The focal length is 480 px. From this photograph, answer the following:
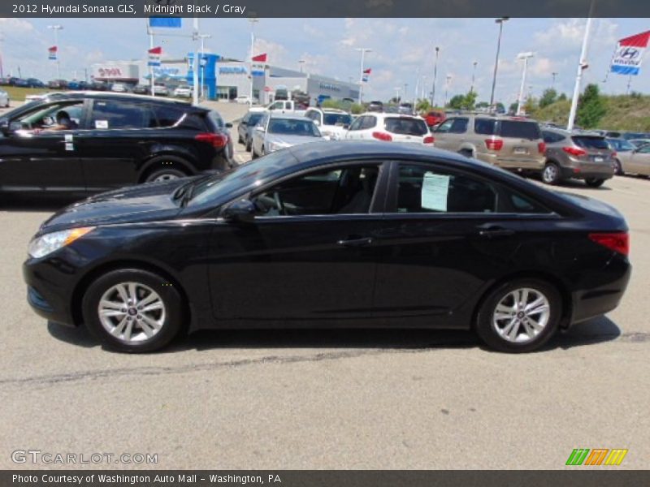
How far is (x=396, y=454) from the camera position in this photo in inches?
106

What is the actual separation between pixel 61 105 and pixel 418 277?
21.1 ft

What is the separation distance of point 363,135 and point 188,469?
12.5m

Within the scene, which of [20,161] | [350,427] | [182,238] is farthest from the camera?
[20,161]

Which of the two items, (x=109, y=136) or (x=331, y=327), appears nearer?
(x=331, y=327)

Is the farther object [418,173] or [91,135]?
[91,135]

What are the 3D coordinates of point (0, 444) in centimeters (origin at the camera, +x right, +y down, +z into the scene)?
(-176, 109, 262)

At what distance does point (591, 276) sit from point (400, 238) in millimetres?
1613

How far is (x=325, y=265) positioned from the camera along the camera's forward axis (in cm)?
355

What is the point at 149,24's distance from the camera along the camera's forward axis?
23078 mm

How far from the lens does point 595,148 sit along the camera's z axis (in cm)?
1443

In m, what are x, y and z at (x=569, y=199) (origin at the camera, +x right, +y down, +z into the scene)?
(2.06, -0.37, 4.08)

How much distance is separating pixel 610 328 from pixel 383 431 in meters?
2.85

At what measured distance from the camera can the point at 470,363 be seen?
374 centimetres

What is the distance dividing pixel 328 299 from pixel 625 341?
8.96 feet

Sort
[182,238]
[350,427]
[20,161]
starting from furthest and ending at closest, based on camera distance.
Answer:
[20,161], [182,238], [350,427]

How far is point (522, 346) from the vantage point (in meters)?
3.92

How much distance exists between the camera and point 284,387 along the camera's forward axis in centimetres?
328

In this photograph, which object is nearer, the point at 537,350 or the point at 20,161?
the point at 537,350

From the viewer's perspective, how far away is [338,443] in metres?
2.76

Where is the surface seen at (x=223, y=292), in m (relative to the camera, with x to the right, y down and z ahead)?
(-0.75, 0.36, 3.54)

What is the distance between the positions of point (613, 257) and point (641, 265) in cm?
332

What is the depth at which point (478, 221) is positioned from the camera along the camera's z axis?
12.2 feet
